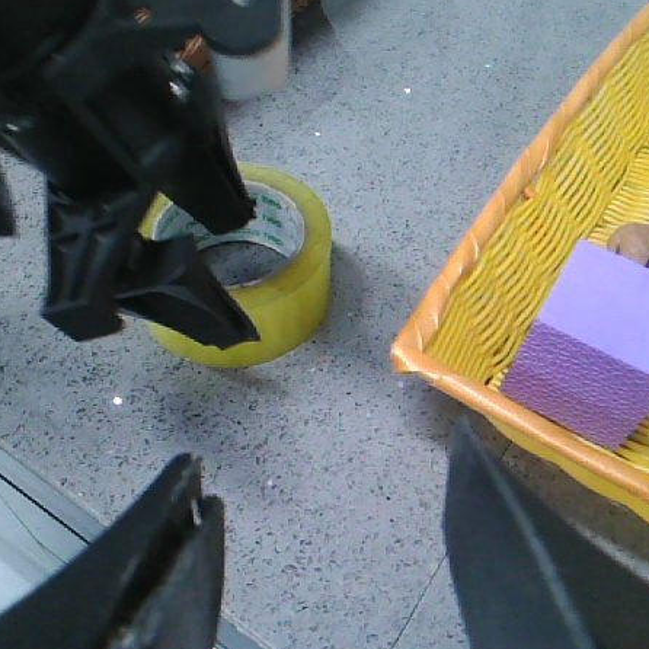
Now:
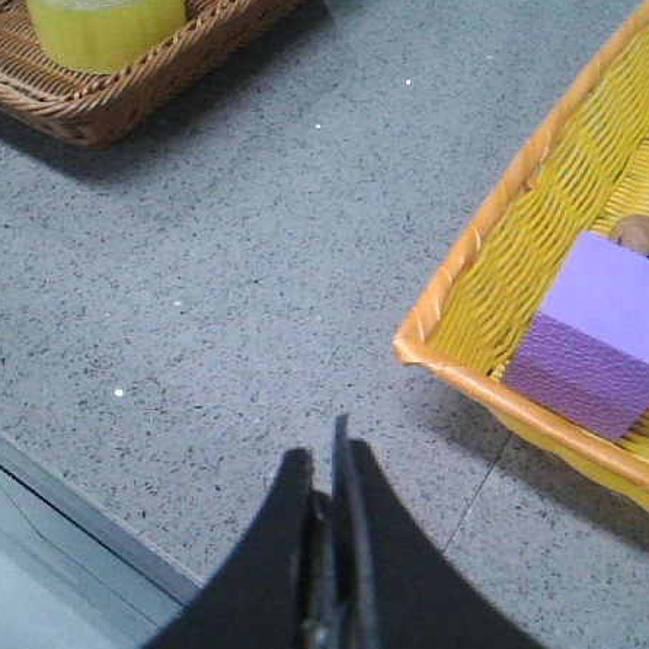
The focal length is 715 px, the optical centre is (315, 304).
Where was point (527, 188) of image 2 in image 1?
[525, 196]
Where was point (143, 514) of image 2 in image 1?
hidden
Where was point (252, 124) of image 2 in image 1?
[251, 132]
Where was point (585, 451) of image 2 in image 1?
[584, 460]
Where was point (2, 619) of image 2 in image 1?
hidden
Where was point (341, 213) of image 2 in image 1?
[339, 221]
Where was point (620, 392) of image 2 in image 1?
[618, 400]
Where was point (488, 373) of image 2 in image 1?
[486, 381]
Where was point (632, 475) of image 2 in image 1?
[630, 484]
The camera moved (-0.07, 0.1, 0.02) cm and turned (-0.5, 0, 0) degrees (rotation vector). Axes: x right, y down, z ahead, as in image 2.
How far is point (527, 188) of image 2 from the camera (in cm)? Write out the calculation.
Match in image 1: (525, 196)
Lens distortion: small
Without the rotation = (525, 196) rotated by (0.5, 0, 0) degrees = (525, 190)
Disparity in x = 525 - 527 = -2 px, too small to triangulate
Estimated depth: about 38.3 cm
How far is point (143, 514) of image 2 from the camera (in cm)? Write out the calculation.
Match in image 1: hidden, so can't triangulate
Estimated depth: about 32.8 cm
